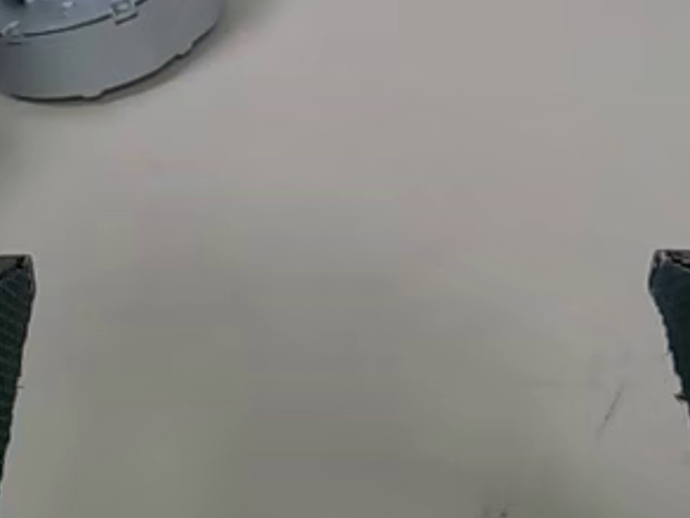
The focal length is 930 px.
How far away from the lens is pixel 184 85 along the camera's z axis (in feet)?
0.909

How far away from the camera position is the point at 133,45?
0.267m

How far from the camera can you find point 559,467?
0.550 ft

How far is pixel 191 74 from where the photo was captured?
0.280m

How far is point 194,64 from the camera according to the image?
283 millimetres

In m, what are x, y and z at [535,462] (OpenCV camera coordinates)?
(0.032, 0.035, 0.169)

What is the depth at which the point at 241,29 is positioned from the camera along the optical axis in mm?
290

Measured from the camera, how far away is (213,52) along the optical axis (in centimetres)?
28.4

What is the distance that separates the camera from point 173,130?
0.865 ft

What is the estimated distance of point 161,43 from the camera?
272mm
